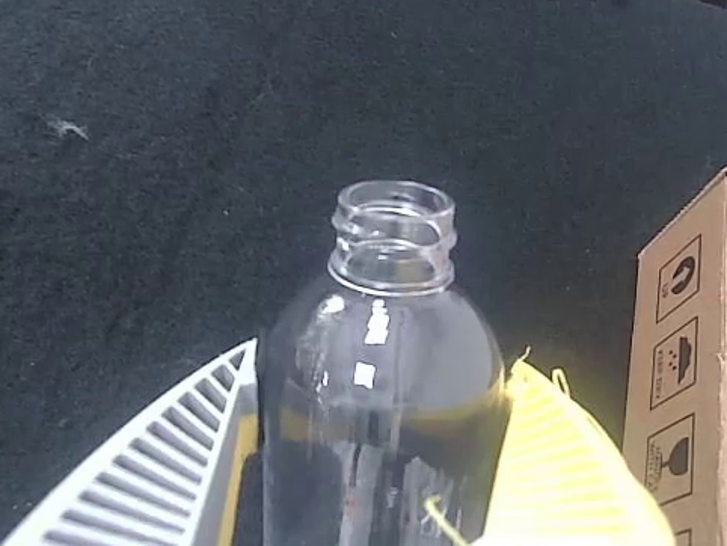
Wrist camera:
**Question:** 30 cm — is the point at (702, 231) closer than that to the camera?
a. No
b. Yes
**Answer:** b. Yes

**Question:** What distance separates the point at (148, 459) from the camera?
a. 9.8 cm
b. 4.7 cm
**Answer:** a. 9.8 cm

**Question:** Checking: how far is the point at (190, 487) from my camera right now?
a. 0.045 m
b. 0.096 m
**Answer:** b. 0.096 m

